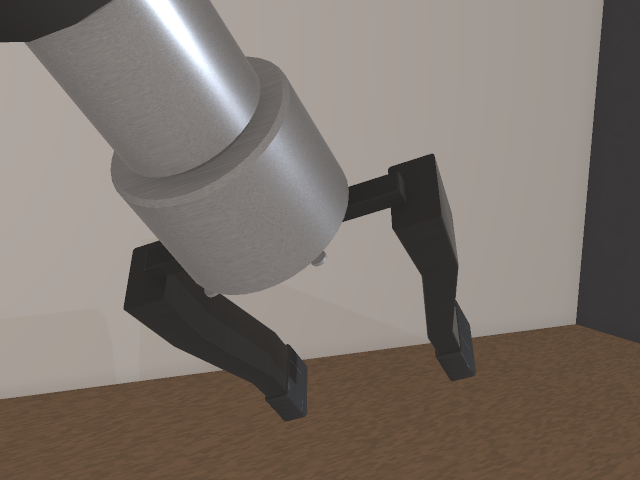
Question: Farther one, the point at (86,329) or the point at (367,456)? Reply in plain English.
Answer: The point at (86,329) is more distant.

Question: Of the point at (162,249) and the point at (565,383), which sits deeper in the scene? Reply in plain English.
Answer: The point at (565,383) is farther.

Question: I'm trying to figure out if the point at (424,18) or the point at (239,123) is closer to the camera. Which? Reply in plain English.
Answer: Going with the point at (239,123).

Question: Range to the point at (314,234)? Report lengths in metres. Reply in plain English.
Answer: About 0.27 m from the camera.

